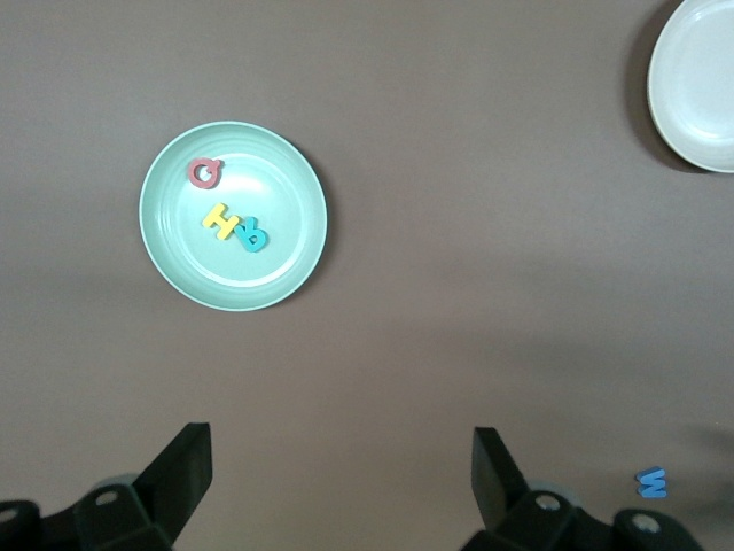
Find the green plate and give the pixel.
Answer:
(281, 172)

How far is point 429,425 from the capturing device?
0.54 metres

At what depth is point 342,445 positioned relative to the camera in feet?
1.78

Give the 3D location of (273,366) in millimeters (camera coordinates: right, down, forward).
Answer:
(-114, 102, 523)

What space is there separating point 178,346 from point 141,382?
0.07 meters

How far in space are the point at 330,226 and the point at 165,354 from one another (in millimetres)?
245

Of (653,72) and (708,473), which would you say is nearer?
(653,72)

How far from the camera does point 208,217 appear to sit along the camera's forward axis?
1.573 ft

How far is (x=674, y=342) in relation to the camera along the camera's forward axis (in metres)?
0.53

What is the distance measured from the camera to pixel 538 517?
99 mm

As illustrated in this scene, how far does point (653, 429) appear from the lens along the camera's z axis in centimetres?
54.8

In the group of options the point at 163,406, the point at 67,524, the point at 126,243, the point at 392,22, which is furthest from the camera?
the point at 163,406

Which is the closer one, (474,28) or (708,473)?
(474,28)

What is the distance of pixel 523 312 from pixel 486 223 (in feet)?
0.37

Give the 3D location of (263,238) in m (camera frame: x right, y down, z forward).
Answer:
(-0.116, -0.046, 0.482)

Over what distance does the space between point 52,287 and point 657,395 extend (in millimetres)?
728

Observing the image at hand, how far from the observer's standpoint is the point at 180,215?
484mm

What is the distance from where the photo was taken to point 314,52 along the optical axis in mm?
464
